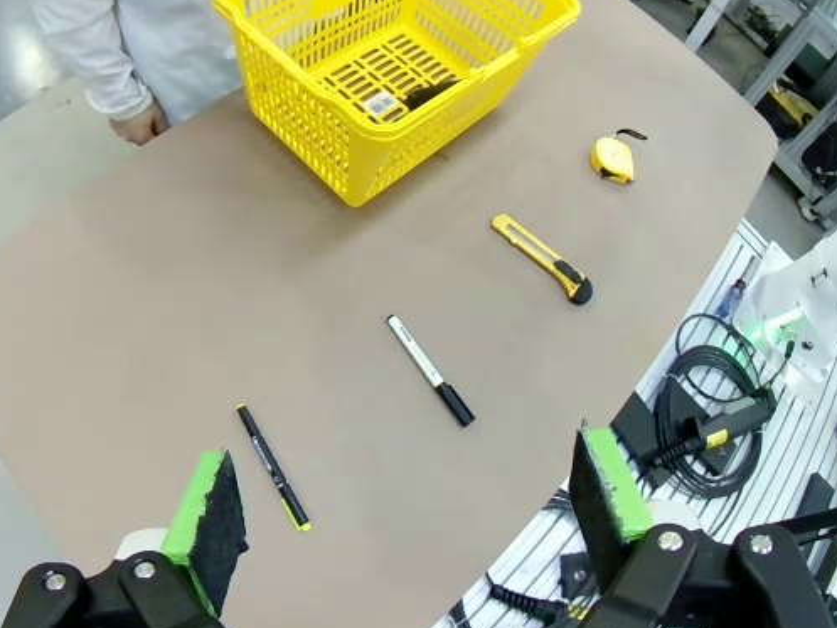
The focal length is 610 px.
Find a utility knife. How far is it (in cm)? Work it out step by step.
Pixel: (544, 256)
Opposite edges: (498, 213), (589, 299)
Size in pixels = √((589 − 498)² + (299 − 213)²) = 125 px
Real size ≈ 14.8 cm
Distance from the camera = focal length × real size ÷ size in pixels = 610 × 14.8 ÷ 125 = 72.2 cm
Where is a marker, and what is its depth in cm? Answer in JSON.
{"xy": [430, 371], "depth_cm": 61.4}
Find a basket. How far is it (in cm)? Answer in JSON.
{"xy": [327, 143], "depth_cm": 59.3}
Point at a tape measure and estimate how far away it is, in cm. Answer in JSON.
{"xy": [610, 157], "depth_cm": 76.2}
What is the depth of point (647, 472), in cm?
76.4
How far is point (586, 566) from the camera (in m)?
0.682
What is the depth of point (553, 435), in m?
0.616
